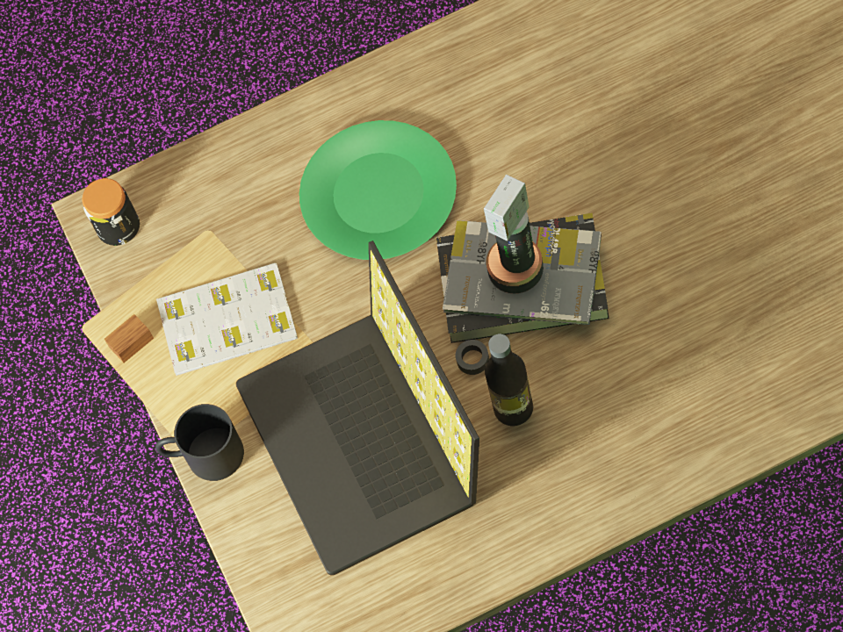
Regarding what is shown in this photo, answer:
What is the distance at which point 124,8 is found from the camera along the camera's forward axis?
493.8 cm

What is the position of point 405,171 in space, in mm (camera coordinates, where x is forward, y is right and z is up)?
(3634, -26, 230)

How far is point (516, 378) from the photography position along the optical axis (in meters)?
3.30

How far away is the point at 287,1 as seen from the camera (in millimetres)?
4893

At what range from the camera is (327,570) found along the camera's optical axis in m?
3.35

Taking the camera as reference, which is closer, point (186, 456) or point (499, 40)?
point (186, 456)

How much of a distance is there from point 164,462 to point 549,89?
1245 mm

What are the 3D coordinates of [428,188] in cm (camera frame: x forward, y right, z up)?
(361.3, 1.2, 20.2)

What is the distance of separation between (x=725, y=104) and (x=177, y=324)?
0.93 m

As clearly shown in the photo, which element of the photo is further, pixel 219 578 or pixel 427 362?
pixel 219 578

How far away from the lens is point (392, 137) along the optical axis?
365.6cm

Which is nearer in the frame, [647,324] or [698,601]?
[647,324]

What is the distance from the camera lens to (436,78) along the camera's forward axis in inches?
145.91

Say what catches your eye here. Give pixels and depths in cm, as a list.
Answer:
- mug (205, 442): 347.3 cm
- box (507, 207): 325.8 cm

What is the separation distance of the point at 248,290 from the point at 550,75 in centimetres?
60.3

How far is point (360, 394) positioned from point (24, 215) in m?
1.51

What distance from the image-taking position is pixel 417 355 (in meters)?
3.32

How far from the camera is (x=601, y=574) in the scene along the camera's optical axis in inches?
167.50
